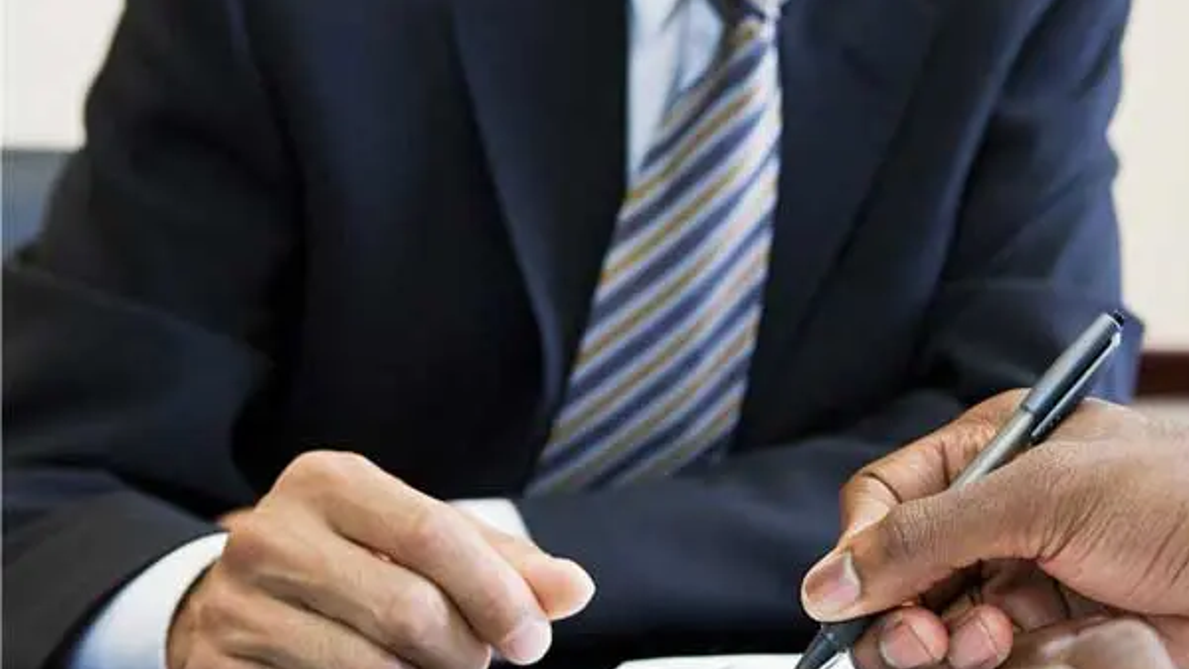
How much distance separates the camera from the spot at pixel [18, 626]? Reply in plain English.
The distance between the lens and the spot at pixel [18, 626] is 0.849 metres.

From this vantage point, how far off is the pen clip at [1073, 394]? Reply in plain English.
Measured from the camera, the pen clip at [1073, 394] is 0.729 metres away.

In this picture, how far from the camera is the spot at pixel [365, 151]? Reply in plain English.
The spot at pixel [365, 151] lies at roughly 0.999 metres from the camera.

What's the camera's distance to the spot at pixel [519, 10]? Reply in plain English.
Relative to the camera, the spot at pixel [519, 10] sits at a depth of 1.014 metres.

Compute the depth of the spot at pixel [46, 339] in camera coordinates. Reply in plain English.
The depth of the spot at pixel [46, 339] is 0.963 metres.

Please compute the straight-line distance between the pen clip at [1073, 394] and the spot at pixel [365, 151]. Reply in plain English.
In the real scene, the pen clip at [1073, 394] and the spot at pixel [365, 151] are separated by 0.363 metres, point to point.

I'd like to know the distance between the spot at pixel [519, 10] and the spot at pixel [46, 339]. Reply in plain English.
Between the spot at pixel [519, 10] and the spot at pixel [46, 339], the distance is 0.212 metres.

